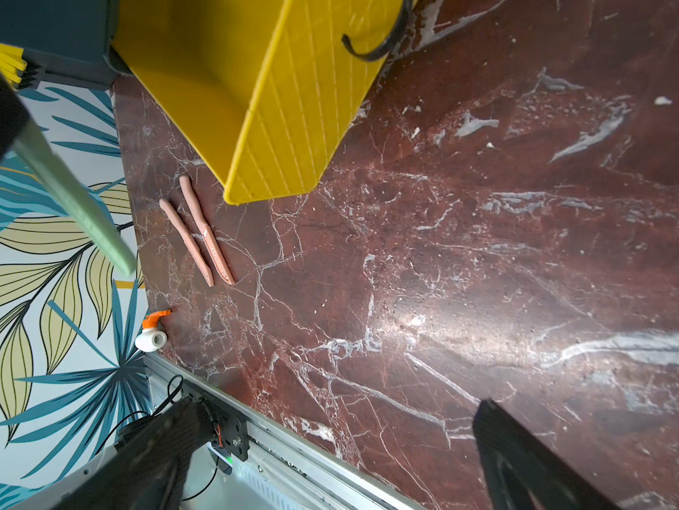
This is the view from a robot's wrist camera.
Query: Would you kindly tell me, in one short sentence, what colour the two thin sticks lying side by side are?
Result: The two sticks are pink.
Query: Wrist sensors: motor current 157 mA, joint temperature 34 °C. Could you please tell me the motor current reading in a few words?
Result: It is 157 mA.
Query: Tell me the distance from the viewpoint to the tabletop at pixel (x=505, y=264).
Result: 19.6 centimetres
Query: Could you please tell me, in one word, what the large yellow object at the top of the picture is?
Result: Bin
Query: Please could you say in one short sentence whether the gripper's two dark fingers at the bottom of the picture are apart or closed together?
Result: The gripper's fingers are apart.
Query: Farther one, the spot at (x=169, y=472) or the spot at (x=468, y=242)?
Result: The spot at (x=468, y=242)
